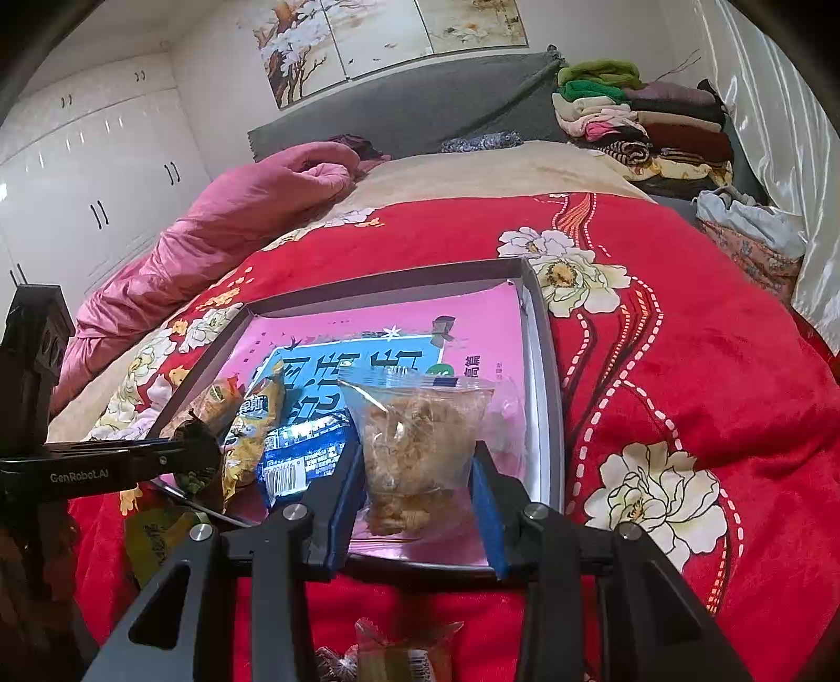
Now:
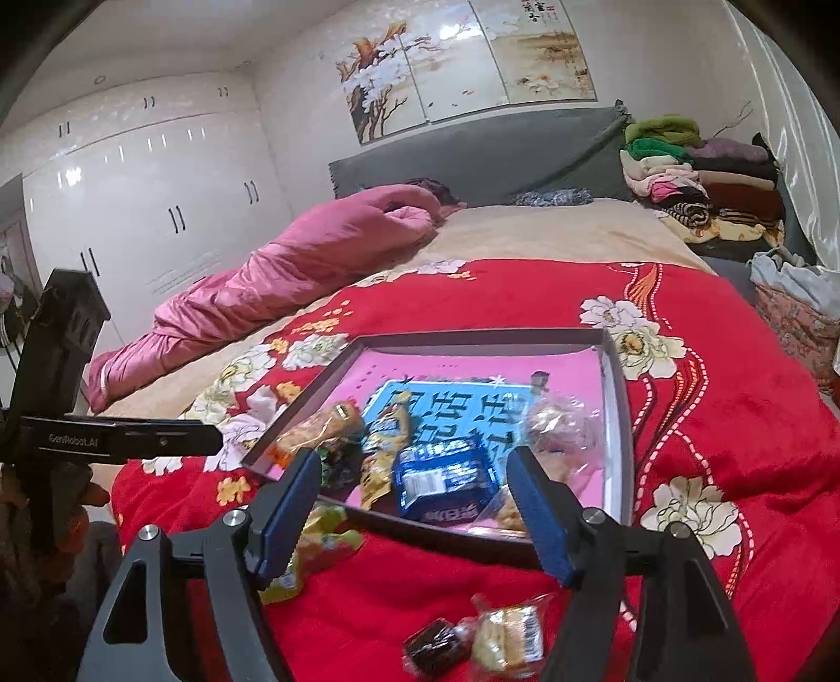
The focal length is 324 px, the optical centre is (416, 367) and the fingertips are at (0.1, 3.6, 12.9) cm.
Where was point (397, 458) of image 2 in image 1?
[261, 445]
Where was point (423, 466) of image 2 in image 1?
[285, 454]
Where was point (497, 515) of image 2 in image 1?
[371, 517]
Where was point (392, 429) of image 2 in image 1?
[259, 409]
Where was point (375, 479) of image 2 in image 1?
[228, 476]
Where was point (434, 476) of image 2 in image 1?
[296, 467]
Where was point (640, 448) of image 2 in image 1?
[576, 408]
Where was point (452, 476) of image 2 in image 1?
[316, 465]
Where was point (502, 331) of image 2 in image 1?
[400, 273]
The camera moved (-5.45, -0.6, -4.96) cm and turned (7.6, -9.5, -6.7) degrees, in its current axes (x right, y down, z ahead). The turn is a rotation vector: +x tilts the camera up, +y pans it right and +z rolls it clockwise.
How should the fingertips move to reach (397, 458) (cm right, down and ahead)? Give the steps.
In image 1: (261, 445)
Lens distortion: too large to triangulate
Estimated depth: about 23.6 cm
Right of the camera: about -1.4 cm
Down from the camera: about 6.8 cm
From the fingertips = (right, down, depth) - fingertips = (-1.4, 6.8, 23.6) - (0.1, 3.6, 12.9) = (-1.5, 3.2, 10.7) cm
Is that point where the fingertips would close? no
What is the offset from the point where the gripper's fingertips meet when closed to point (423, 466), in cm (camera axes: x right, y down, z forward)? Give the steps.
In image 1: (285, 454)
Lens distortion: too large to triangulate
Estimated depth: about 21.1 cm
Right of the camera: about 0.5 cm
Down from the camera: about 6.7 cm
From the fingertips = (right, down, depth) - fingertips = (0.5, 6.7, 21.1) - (0.1, 3.6, 12.9) = (0.4, 3.1, 8.2) cm
Is that point where the fingertips would close? no
